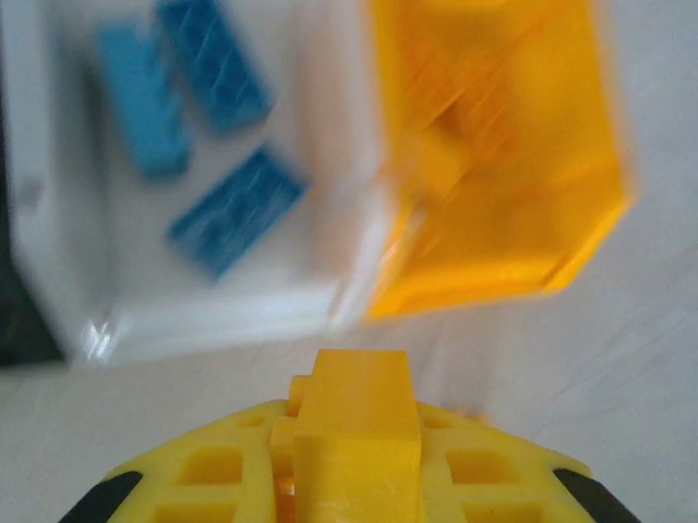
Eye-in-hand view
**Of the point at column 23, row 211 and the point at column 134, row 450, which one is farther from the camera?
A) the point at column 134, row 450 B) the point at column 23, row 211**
A

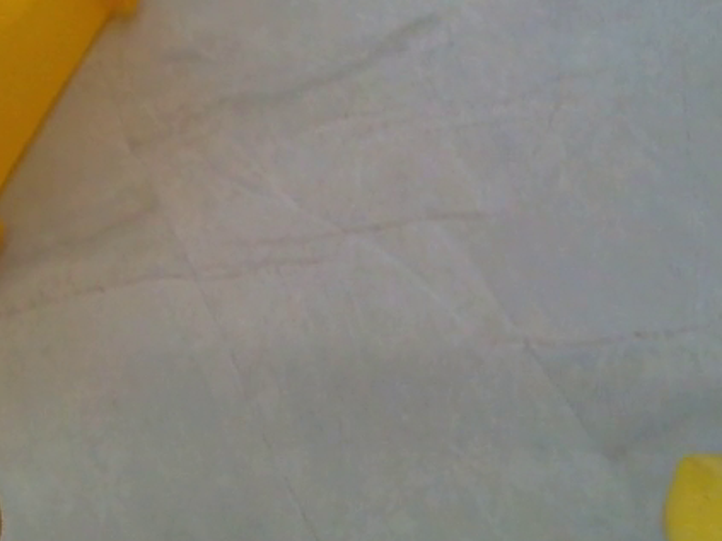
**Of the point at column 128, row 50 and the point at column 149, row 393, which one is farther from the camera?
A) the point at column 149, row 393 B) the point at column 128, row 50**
B

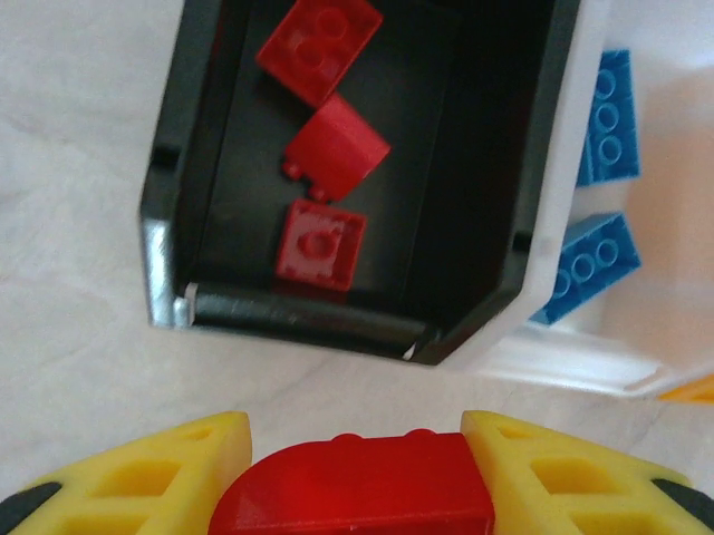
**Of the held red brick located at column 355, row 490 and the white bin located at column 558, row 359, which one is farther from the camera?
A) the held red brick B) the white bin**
B

